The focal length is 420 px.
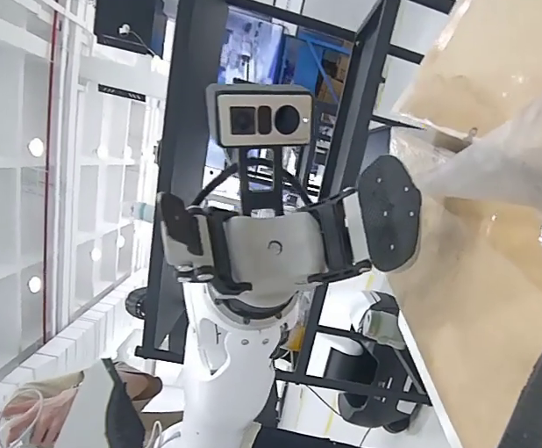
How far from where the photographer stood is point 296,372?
87.4 centimetres

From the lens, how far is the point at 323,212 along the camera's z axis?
0.860 feet

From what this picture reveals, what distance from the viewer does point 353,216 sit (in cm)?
24.8

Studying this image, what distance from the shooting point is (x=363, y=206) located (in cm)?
24.1

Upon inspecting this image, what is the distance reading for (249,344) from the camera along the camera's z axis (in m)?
0.389

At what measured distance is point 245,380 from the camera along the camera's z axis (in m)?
0.418
